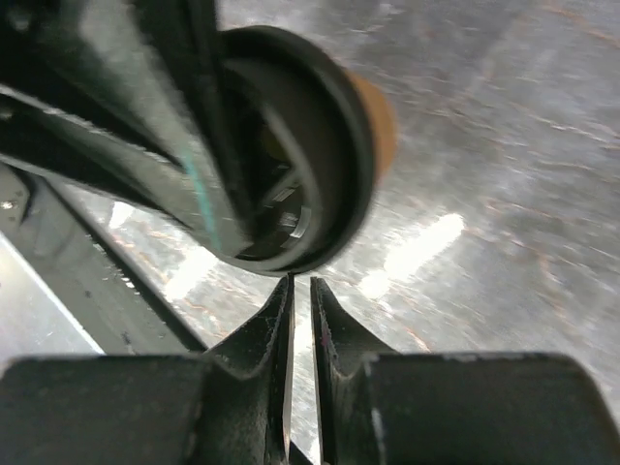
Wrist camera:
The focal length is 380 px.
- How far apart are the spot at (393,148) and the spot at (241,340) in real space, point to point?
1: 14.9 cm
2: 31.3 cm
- 1
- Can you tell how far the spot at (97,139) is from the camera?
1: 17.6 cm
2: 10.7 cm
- 2
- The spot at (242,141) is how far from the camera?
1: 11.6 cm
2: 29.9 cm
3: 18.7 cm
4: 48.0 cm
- 1
